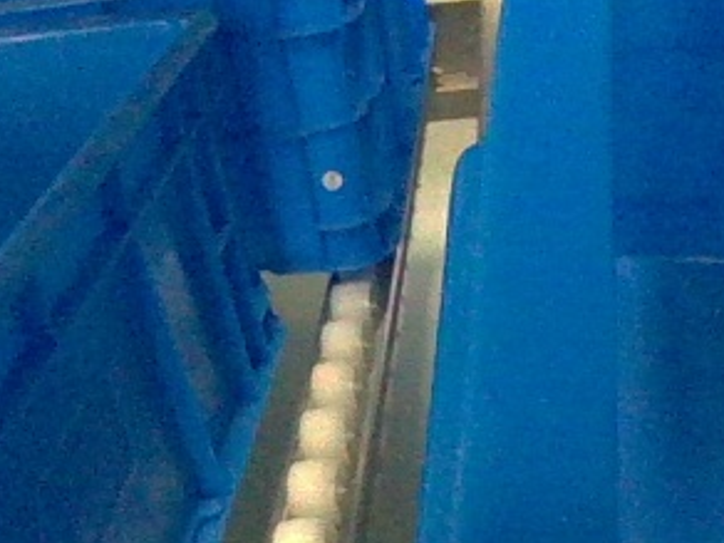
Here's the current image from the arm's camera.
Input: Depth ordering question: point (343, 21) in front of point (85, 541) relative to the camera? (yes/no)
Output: no
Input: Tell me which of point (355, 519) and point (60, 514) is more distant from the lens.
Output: point (355, 519)
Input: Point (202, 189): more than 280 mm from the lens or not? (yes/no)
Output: yes
